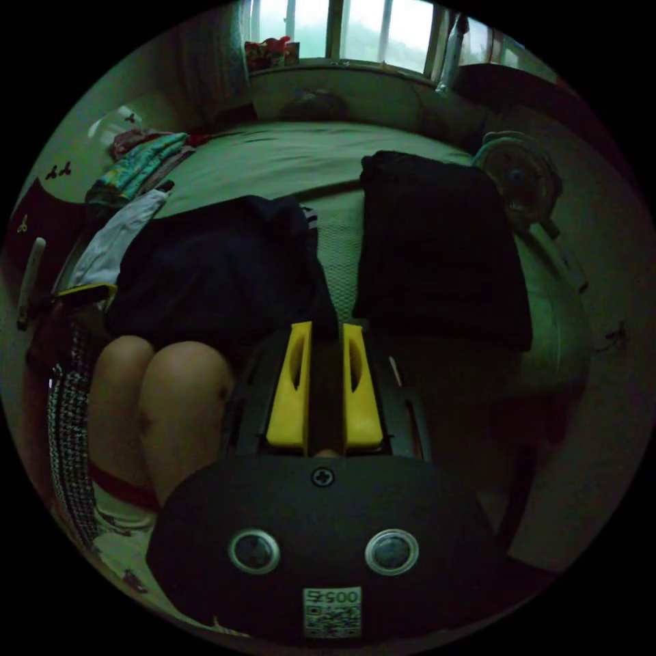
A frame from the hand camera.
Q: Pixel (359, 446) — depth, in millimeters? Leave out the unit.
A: 61
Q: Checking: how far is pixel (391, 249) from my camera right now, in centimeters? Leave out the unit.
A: 20.7
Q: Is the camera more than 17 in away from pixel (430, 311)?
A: no
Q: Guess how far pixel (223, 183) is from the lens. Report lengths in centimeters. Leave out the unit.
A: 40.6
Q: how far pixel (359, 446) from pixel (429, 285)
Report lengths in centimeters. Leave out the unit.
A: 18.4
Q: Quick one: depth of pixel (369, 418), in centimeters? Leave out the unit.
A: 6.7
